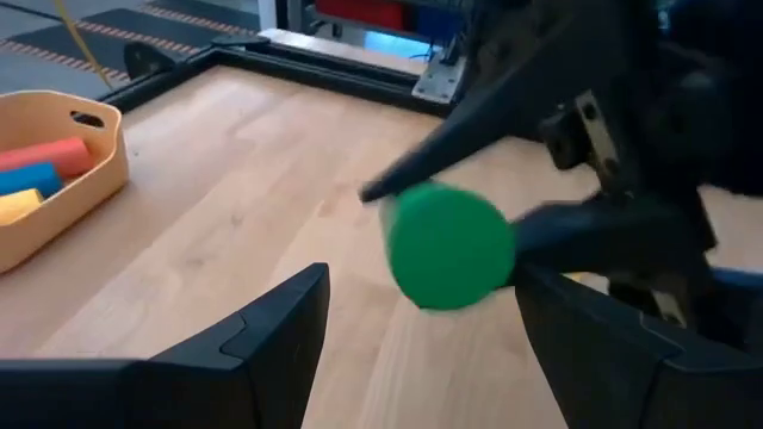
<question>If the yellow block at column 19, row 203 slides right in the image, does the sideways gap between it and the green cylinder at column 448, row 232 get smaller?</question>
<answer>Yes.</answer>
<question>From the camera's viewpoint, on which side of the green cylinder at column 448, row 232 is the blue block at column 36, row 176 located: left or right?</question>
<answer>Left.</answer>
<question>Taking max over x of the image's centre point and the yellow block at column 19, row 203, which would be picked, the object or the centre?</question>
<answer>The centre.</answer>
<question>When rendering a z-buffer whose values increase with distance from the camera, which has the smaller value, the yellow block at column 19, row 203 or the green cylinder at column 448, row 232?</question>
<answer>The green cylinder.</answer>
